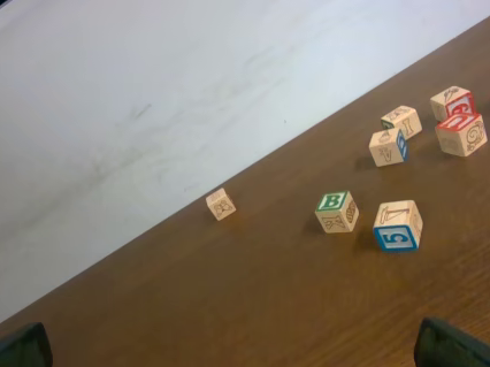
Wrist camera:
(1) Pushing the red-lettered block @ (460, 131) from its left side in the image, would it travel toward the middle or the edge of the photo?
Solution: the edge
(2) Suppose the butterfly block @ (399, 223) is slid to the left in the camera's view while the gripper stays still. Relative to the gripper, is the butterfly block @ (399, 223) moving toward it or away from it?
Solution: toward it
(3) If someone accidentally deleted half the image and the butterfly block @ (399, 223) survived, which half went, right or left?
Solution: left
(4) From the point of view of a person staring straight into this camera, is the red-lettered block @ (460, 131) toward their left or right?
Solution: left
